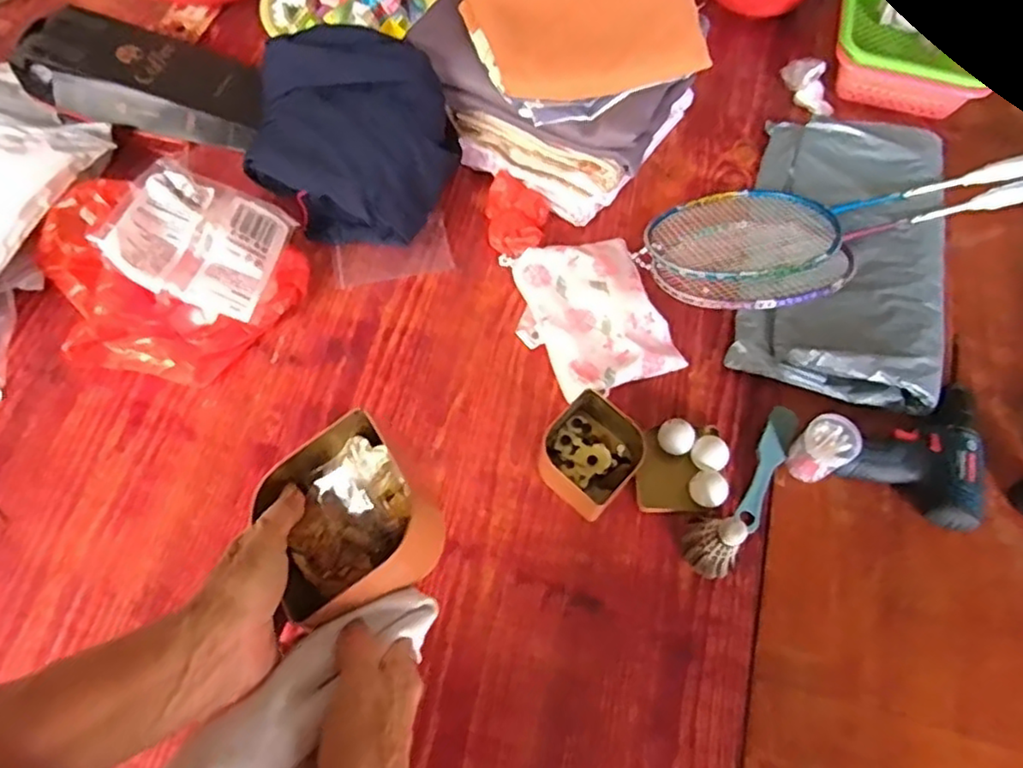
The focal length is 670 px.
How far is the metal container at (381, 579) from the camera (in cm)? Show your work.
Opposite edges: (282, 606), (433, 497)
Physical size ≈ 11.8 cm
Size in pixels = √((433 − 282)² + (606 − 497)²) = 186 px
Depth = focal length × physical size ÷ size in pixels = 670 × 11.8 ÷ 186 = 42.5 cm
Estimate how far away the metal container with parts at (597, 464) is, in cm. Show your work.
Opposite edges: (626, 414), (557, 495)
Physical size ≈ 11.5 cm
Size in pixels = √((626 − 557)² + (495 − 414)²) = 106 px
Depth = focal length × physical size ÷ size in pixels = 670 × 11.5 ÷ 106 = 72.7 cm
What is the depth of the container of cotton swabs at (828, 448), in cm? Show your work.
Opposite edges: (787, 472), (856, 426)
Physical size ≈ 8.9 cm
Size in pixels = √((856 − 787)² + (472 − 426)²) = 83 px
Depth = focal length × physical size ÷ size in pixels = 670 × 8.9 ÷ 83 = 71.8 cm
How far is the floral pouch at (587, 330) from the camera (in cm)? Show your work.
Opposite edges: (536, 247), (609, 391)
Physical size ≈ 19.5 cm
Size in pixels = √((609 − 536)² + (391 − 247)²) = 161 px
Depth = focal length × physical size ÷ size in pixels = 670 × 19.5 ÷ 161 = 81.1 cm
